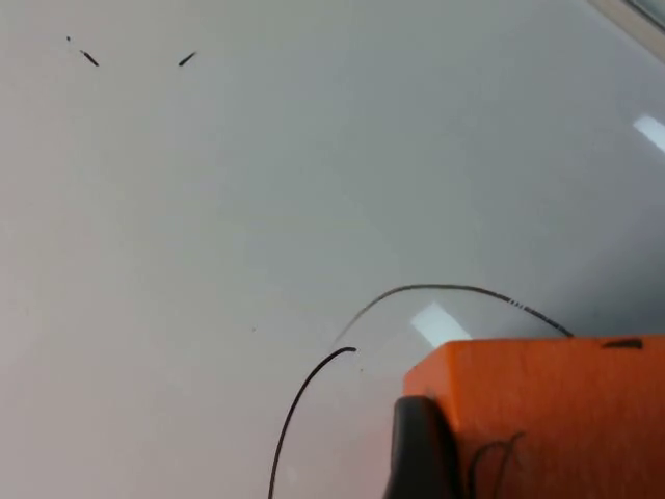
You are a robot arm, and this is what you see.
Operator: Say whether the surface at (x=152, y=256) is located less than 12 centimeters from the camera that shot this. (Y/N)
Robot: N
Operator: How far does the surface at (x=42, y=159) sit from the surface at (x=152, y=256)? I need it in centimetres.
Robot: ~5.7 centimeters
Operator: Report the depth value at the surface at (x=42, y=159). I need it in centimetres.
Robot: ~23.5 centimeters
